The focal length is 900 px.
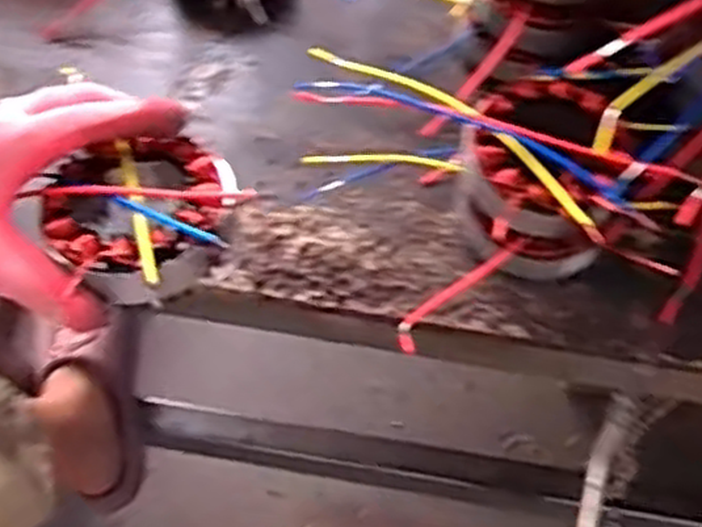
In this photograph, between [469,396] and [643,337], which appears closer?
[643,337]

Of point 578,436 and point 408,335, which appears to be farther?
point 578,436

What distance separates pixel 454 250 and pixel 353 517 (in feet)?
1.815

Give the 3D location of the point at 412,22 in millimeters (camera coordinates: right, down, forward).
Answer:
(42, -164, 613)

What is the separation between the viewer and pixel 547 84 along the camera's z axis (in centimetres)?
49.4

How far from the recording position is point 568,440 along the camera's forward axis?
3.381ft

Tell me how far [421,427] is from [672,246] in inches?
23.91

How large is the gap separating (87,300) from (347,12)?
0.982ft

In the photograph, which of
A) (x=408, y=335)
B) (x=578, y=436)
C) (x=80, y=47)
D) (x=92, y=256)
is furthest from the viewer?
(x=578, y=436)

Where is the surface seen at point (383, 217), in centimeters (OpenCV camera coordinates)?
(2.0, -2.7, 53.8)

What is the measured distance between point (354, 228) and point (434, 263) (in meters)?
0.052

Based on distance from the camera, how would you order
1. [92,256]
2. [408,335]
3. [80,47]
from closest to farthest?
[92,256]
[408,335]
[80,47]

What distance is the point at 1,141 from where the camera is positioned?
39.0cm

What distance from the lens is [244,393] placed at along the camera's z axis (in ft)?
3.547

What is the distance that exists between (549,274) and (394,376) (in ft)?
1.961

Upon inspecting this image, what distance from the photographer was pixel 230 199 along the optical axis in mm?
400

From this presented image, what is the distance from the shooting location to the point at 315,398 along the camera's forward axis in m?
1.091

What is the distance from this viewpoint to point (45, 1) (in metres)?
0.611

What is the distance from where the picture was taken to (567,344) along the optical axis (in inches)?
19.86

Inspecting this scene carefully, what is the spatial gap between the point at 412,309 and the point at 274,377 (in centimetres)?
60.0

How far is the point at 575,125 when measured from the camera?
486 mm

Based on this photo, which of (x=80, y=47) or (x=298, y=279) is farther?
(x=80, y=47)

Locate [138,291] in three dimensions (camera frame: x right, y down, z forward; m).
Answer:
(-0.094, 0.012, 0.398)
